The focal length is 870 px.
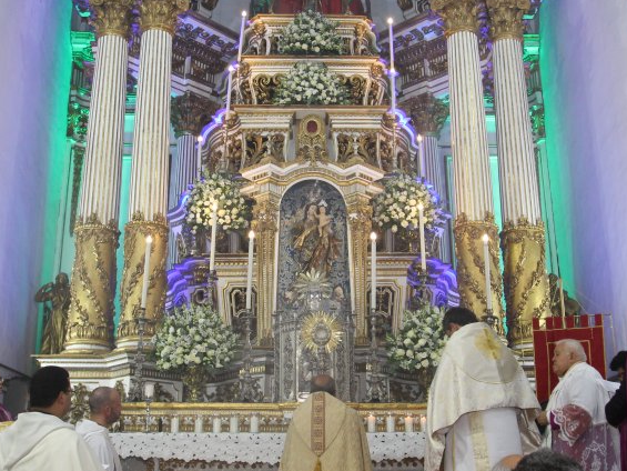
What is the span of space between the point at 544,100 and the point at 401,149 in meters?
3.27

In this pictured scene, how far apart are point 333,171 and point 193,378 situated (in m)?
2.84

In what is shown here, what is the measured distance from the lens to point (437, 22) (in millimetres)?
12759

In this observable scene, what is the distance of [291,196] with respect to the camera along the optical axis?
9771mm

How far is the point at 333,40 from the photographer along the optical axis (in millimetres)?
11162

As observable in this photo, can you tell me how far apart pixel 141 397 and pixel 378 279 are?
298 cm

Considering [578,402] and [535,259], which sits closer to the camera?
[578,402]

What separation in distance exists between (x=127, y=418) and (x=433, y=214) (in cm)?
444

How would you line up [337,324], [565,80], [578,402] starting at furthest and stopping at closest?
[565,80] → [337,324] → [578,402]

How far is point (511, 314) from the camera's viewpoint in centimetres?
979

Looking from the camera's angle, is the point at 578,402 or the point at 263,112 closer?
the point at 578,402

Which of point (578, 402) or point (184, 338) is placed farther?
point (184, 338)

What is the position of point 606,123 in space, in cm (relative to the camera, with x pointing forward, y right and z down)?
(1031, 351, -134)

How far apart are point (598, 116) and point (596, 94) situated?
11.2 inches

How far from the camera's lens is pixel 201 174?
10.6m

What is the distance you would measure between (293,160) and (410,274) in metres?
1.83

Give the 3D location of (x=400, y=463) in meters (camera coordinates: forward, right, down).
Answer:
(6.65, 0.66, 1.75)

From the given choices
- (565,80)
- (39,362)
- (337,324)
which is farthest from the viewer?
(565,80)

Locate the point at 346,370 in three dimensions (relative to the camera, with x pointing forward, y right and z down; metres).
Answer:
(8.03, 0.31, 1.24)

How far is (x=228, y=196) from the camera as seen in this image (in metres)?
9.97

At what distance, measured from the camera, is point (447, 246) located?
12.2 metres

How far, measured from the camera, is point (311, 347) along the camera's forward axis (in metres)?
8.00

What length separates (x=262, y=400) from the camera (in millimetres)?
8239
